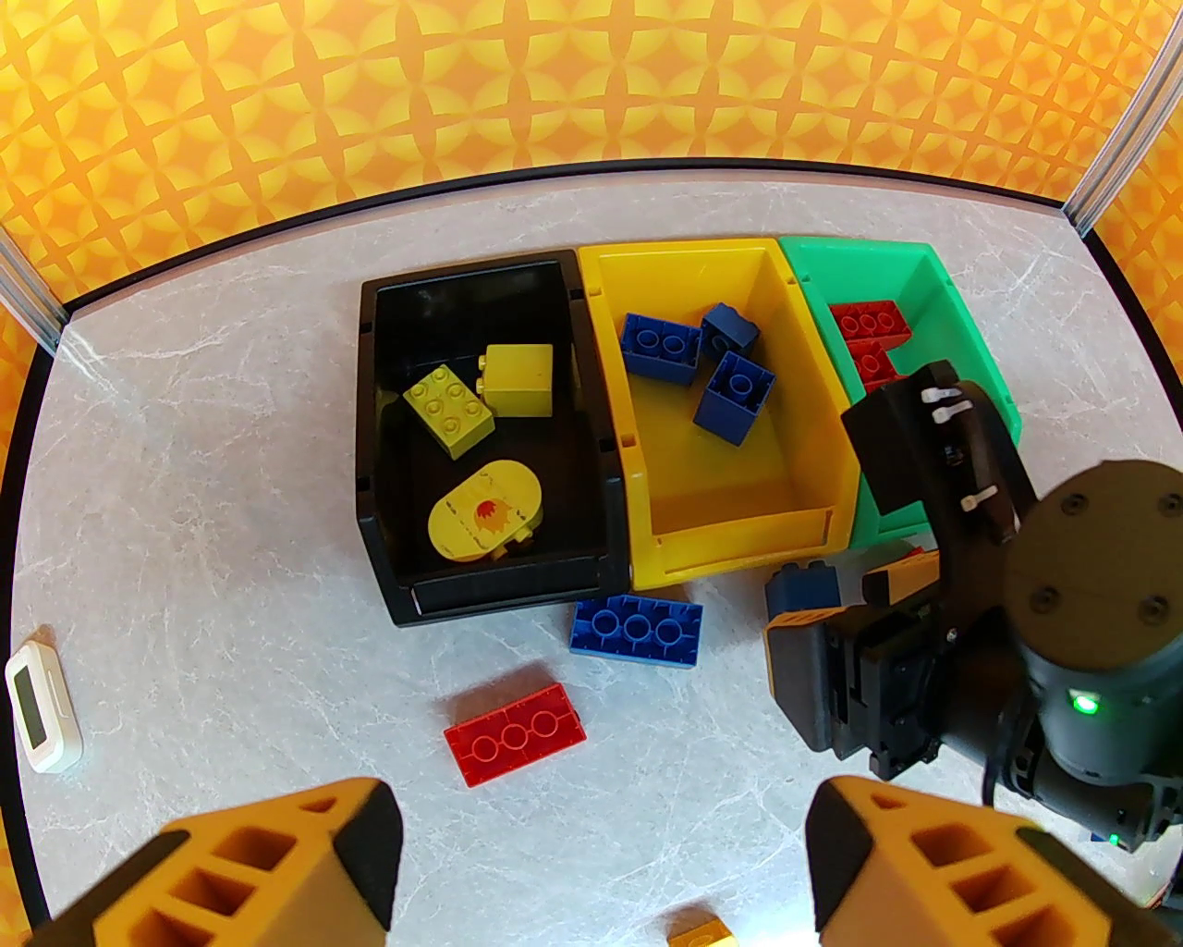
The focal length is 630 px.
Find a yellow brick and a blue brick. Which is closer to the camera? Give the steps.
Yellow brick: pixel (441, 399), depth ≈ 35.0 cm
Blue brick: pixel (622, 626), depth ≈ 30.6 cm
Comparison: 30.6 < 35.0
Closer to the camera: blue brick
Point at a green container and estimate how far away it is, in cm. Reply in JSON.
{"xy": [835, 271], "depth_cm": 35.5}
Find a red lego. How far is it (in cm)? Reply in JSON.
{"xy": [540, 725], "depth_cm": 28.9}
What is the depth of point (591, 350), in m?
0.299
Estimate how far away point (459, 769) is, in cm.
27.7
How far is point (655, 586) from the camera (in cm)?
30.4
